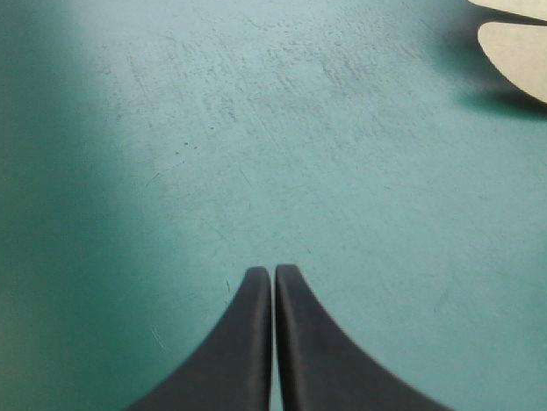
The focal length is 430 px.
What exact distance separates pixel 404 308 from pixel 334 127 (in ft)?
0.59

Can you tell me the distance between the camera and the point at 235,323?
8.7 cm

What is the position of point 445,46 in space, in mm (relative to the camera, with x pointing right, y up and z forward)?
(191, 177, 480)

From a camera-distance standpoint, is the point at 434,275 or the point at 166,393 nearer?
the point at 166,393

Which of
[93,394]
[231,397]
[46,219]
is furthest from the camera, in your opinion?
[46,219]

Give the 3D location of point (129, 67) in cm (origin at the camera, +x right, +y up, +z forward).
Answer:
(-15.7, 15.1, 46.8)

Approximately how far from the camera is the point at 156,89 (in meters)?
0.44

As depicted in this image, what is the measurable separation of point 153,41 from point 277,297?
1.554 ft

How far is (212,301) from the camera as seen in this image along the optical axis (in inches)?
11.67

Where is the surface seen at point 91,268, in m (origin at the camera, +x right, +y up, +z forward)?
(-0.130, -0.045, 0.314)

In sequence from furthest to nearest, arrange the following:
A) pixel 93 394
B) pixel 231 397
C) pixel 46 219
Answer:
pixel 46 219
pixel 93 394
pixel 231 397

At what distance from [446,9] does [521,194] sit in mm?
293

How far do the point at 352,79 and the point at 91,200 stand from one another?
278 millimetres

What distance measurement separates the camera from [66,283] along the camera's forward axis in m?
0.31

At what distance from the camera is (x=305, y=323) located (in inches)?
3.41

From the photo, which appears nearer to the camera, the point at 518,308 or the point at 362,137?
the point at 518,308

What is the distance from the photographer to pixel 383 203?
0.35m

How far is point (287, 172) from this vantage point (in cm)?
36.8

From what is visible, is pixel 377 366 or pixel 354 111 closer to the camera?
pixel 377 366

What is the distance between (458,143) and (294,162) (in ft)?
0.48

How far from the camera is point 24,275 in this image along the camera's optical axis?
0.31 meters

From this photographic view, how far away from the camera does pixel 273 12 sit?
53.6 cm
